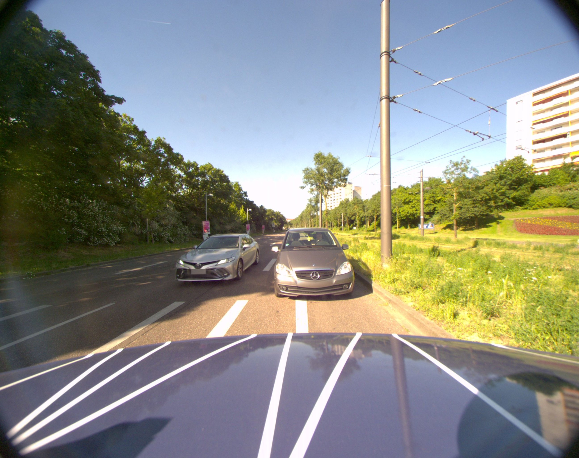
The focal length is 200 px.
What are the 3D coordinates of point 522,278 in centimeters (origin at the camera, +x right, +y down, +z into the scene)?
(542, 110, 475)

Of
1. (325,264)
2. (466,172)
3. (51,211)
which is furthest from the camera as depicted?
(466,172)

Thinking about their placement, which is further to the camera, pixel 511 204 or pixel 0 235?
pixel 511 204

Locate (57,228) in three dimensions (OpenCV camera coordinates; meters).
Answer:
(-14.55, -0.19, 12.69)

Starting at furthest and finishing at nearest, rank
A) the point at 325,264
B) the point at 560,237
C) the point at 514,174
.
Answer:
the point at 514,174, the point at 560,237, the point at 325,264

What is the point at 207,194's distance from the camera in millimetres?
28004

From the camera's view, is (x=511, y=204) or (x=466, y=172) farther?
(x=511, y=204)

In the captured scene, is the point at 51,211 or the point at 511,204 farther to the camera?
the point at 511,204

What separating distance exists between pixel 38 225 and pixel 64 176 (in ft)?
16.9

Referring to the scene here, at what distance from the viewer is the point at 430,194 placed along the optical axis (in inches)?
1819

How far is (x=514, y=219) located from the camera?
33.6m

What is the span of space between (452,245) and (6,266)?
2624 cm

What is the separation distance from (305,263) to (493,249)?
1556cm

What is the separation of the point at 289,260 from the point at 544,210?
50277 millimetres

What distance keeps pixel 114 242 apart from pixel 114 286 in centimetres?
1145

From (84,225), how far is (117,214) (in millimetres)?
3333

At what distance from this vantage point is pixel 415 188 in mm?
49403

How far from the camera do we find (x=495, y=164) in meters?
36.7

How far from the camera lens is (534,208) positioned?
34.4m

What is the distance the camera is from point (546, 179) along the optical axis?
36.2m

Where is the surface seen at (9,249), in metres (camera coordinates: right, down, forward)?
(-14.36, 0.90, 10.40)

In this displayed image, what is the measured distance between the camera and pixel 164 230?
75.8ft

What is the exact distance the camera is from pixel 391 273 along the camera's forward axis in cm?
602
